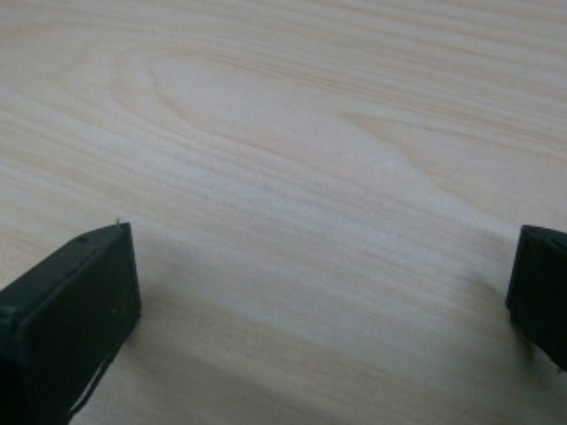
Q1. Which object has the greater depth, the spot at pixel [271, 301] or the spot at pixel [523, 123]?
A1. The spot at pixel [523, 123].

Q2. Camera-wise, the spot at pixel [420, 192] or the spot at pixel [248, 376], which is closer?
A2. The spot at pixel [248, 376].

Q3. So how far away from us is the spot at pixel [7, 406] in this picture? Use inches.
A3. 2.1 in.

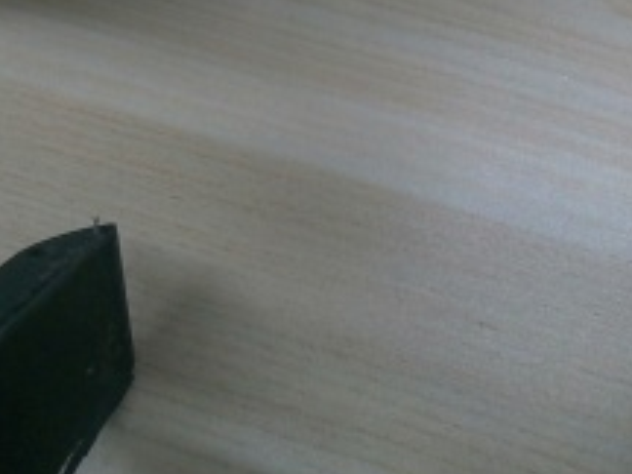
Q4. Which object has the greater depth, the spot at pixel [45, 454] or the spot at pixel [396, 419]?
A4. The spot at pixel [396, 419].

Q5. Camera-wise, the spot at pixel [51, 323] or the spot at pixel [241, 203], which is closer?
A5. The spot at pixel [51, 323].

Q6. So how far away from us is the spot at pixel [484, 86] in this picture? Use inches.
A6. 4.6 in.

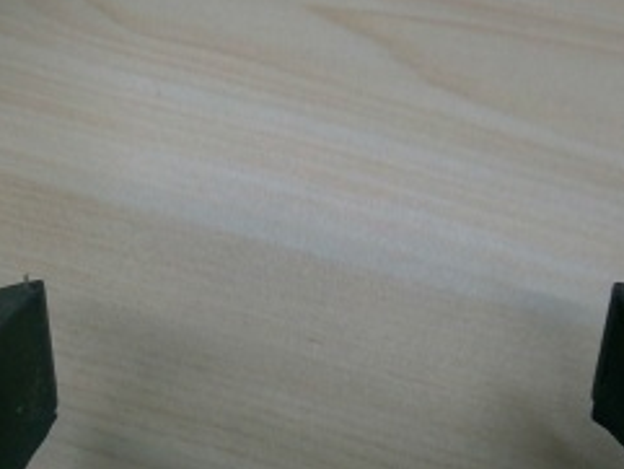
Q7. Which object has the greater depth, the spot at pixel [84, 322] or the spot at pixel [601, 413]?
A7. The spot at pixel [84, 322].

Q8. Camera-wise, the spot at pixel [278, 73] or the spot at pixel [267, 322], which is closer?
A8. The spot at pixel [267, 322].

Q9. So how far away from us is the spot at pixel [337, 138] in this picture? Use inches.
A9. 5.3 in.

